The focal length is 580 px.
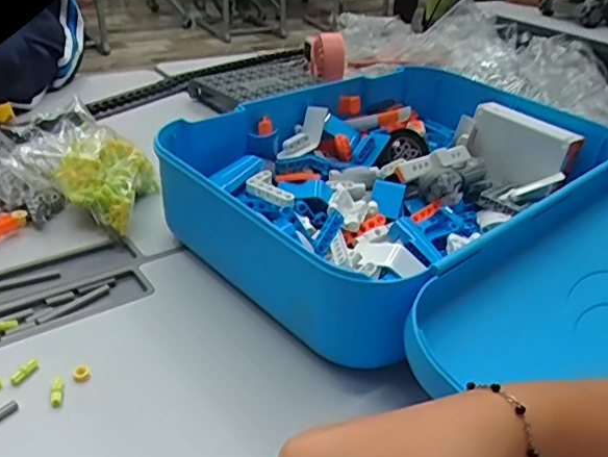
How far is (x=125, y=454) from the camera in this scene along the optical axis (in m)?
0.342

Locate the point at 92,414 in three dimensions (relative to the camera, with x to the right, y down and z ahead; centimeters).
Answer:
(-13.2, 11.6, 36.2)

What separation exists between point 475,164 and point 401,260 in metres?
0.180

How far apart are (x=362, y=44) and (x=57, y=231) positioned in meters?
0.619

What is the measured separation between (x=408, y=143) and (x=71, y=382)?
39.0cm

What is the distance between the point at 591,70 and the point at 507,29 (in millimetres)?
174

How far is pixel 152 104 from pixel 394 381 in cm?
56.4

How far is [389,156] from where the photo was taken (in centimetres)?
59.2

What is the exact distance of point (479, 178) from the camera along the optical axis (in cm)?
59.8

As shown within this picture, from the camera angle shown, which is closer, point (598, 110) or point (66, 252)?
point (66, 252)

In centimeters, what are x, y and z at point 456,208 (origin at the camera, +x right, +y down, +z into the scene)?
(15.2, -2.0, 58.1)

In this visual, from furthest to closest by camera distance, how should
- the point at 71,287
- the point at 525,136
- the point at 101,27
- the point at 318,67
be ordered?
the point at 101,27
the point at 318,67
the point at 525,136
the point at 71,287

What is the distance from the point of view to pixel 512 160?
628 millimetres

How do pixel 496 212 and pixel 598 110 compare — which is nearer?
pixel 496 212

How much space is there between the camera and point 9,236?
1.658ft

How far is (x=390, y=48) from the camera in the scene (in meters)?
1.003

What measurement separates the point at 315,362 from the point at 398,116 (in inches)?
12.79

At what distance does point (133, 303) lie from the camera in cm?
45.2

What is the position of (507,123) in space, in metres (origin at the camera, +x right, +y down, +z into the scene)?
(0.216, -0.112, 0.619)

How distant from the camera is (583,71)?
0.886m

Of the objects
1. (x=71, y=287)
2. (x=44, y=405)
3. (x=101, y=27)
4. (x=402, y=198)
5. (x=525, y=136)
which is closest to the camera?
(x=44, y=405)

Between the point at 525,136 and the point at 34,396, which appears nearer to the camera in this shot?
the point at 34,396

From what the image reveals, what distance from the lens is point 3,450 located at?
0.336 metres
